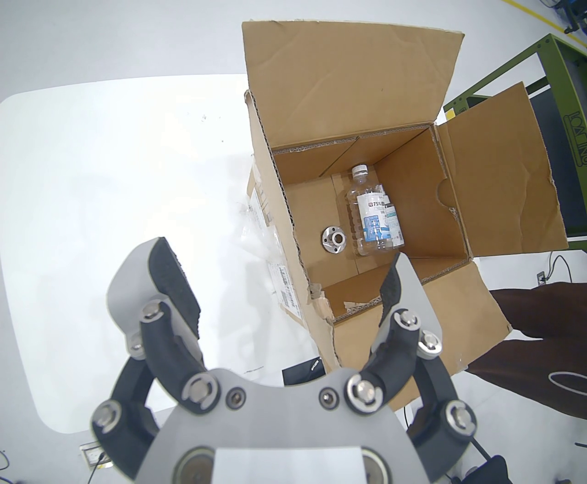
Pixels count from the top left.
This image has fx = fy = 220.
Compare the bottle at pixel (371, 215) with the box at pixel (349, 83): which one is closer to the camera? Reply in plain English. The box is closer.
Under 8.7 inches from the camera, the point at (423, 172)? No.
which is deeper the point at (473, 400) or the point at (342, 300)
Reply in plain English. The point at (473, 400) lies farther out.
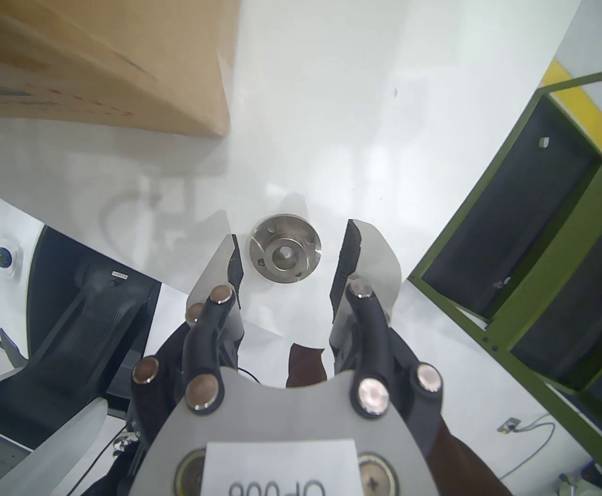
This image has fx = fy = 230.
Compare the point at (141, 277) with the point at (231, 118): which one is closer to the camera? Reply in plain English. The point at (231, 118) is closer.
Under 10 inches from the camera, the point at (141, 181)? Yes.
which is deeper the point at (339, 243) or the point at (447, 384)
Reply in plain English. The point at (447, 384) lies farther out.
